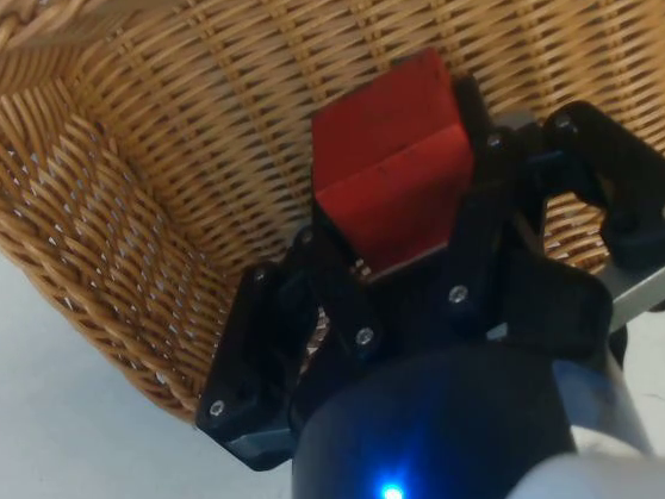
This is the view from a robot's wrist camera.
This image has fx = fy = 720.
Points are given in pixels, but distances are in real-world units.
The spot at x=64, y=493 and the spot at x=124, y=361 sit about 8.7 inches from each other.
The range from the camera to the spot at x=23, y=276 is 12.9 inches.
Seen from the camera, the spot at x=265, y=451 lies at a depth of 6.5 inches.
